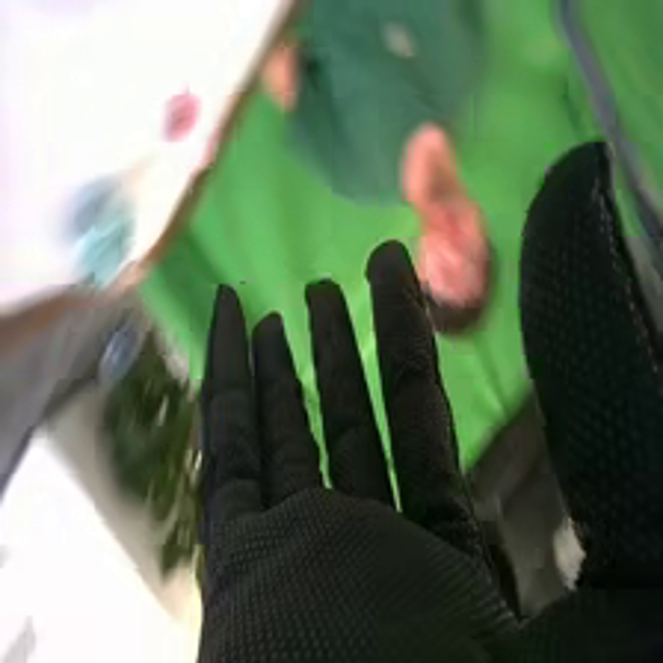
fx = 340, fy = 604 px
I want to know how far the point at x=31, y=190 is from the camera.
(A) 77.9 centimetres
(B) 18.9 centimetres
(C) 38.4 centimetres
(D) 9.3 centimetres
(B)
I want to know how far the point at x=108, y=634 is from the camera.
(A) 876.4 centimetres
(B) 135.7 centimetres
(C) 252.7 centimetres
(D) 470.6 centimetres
(C)
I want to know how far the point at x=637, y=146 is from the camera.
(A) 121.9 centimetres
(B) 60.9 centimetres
(A)
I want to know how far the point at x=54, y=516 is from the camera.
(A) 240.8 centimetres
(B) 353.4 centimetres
(A)
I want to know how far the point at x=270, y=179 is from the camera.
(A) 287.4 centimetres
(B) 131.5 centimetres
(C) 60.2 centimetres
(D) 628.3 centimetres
(B)
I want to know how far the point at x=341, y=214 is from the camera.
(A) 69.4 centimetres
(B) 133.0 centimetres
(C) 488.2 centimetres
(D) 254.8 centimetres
(B)
